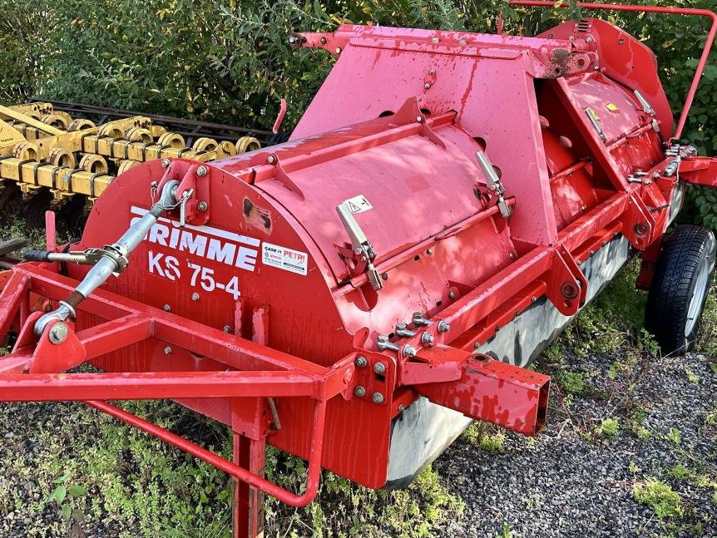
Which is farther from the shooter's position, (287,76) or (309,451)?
(287,76)

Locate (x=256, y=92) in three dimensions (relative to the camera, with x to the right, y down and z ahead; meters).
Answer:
(-0.90, -1.56, 6.84)

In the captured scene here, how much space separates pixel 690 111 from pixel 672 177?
1547 mm

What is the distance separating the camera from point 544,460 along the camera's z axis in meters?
3.72

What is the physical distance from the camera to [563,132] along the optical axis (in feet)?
13.7

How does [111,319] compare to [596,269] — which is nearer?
[111,319]

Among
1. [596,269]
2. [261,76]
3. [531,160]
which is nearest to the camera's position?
[531,160]

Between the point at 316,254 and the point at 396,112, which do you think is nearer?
the point at 316,254

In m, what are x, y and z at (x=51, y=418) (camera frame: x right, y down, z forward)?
(-1.48, 0.72, 3.67)

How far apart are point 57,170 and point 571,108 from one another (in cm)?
349

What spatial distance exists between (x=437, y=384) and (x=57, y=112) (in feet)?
17.7

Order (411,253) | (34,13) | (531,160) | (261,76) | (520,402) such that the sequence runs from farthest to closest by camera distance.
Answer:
(34,13), (261,76), (531,160), (411,253), (520,402)

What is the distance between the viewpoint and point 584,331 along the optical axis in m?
4.97

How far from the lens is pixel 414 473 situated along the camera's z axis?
2.88m

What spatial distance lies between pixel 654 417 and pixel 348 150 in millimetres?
2250

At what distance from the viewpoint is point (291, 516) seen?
313 centimetres

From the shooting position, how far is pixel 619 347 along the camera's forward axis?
4823 millimetres

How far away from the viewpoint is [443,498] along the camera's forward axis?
3333 millimetres

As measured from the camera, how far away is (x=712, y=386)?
177 inches

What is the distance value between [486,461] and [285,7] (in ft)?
13.1

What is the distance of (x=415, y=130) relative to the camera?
137 inches

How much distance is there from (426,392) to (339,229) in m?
0.63

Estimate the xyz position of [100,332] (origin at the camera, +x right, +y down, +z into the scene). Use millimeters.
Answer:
(-847, 208, 2504)
